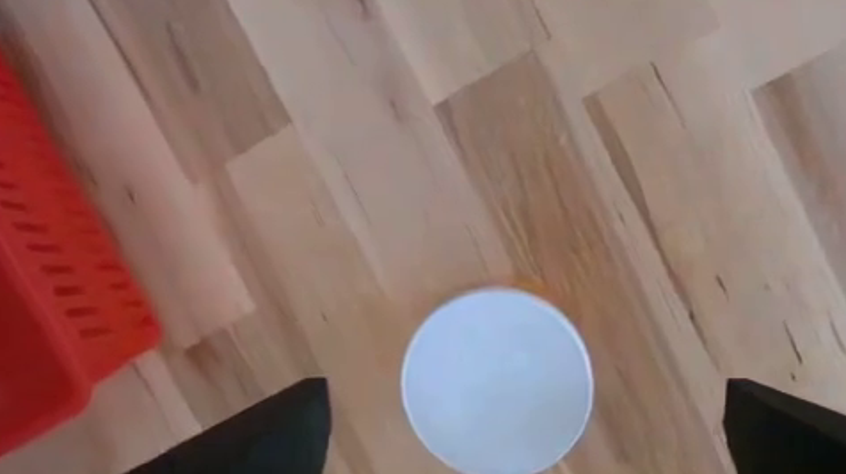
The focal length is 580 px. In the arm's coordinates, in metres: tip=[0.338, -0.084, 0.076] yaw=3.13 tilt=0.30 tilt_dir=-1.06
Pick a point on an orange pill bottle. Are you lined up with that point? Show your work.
Orange pill bottle: at (498, 384)
Spot straight below the gripper: (541, 373)
Gap right in the image: about -0.010 m
Gap up in the image: about -0.003 m
Image right, in the arm's axes = (cos(yaw), sin(yaw)) = (cos(3.13), sin(3.13)) = (-1.000, 0.012)
Image up, in the arm's axes = (-sin(yaw), cos(yaw)) = (-0.012, -1.000)
Move = gap right * image right + gap up * image up = -0.010 * (-1.000, 0.012) + (-0.003) * (-0.012, -1.000) = (0.010, 0.003) m
Goal = tip + move = (0.338, -0.084) + (0.010, 0.003) = (0.348, -0.081) m
Distance to move = sqrt(0.010^2 + 0.003^2) = 0.010 m
Lined up (within 0.02 m)? 0.010 < 0.02, so yes
